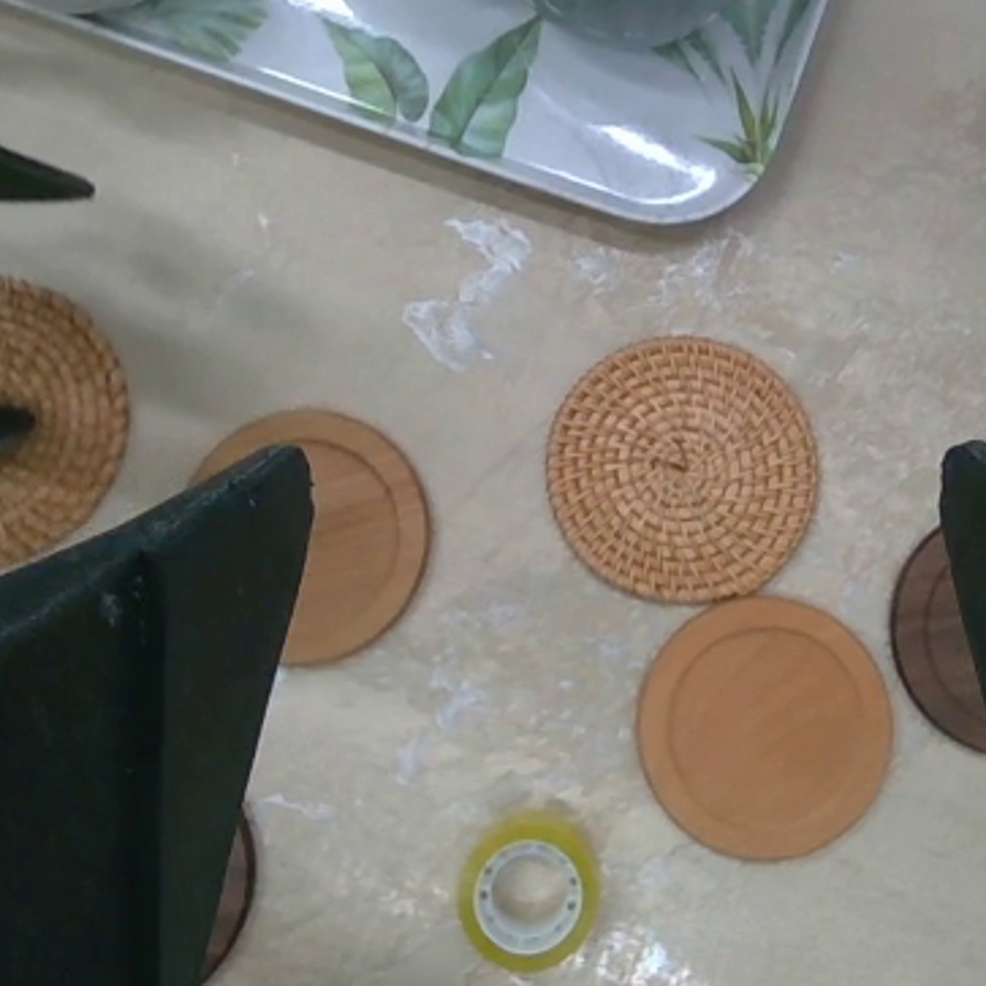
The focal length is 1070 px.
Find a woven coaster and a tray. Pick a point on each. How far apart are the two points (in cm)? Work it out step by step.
Woven coaster: at (683, 457), depth ≈ 39.3 cm
Tray: at (400, 36), depth ≈ 41.4 cm
Offset across the image ≈ 19.4 cm
Depth offset = 41.4 − 39.3 = 2.1 cm
Total distance = √(offset across the image² + depth offset²) = √(19.4² + 2.1²) = 19.5 cm
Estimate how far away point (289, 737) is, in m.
0.373
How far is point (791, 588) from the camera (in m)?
0.391
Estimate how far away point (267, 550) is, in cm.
13.3
